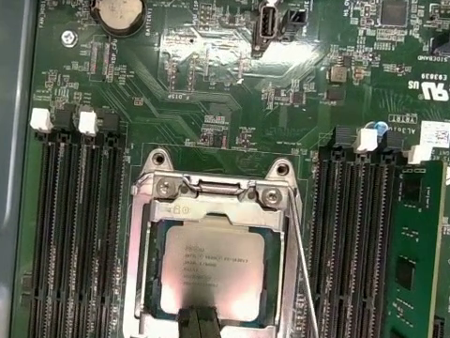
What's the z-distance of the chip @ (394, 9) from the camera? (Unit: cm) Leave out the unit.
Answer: 16.5
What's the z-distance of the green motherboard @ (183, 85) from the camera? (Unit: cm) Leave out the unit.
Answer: 17.0
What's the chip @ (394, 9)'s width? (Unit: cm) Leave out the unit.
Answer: 1.2
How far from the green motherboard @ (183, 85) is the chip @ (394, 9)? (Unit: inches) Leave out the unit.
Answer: 4.0
